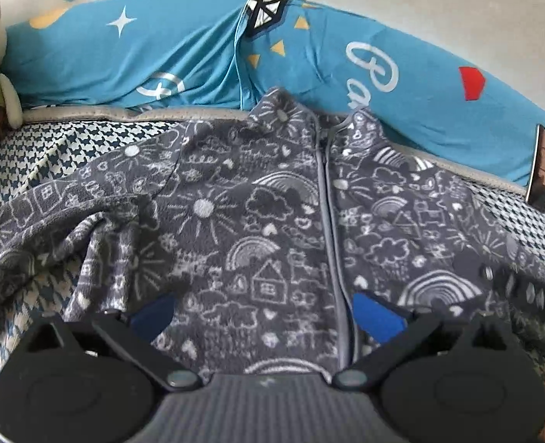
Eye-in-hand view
The camera sees the surface at 305,14 at a depth of 0.292 m.
Seen from the camera, the surface at 486,210 lies at a depth of 0.272 m.
Measured from the camera, the surface at 169,52 is 0.308 m away.
The real-world distance between the surface at 486,210 and the surface at 425,273 is approximately 0.145 m.
The depth of the surface at 47,103 is 0.323 m.
The range from the camera to the surface at 425,273 is 0.220 m.
The distance from the camera to the surface at 480,88 comes out to 0.317 m.
The surface at 480,88 and the surface at 305,14 are 0.282 m apart.
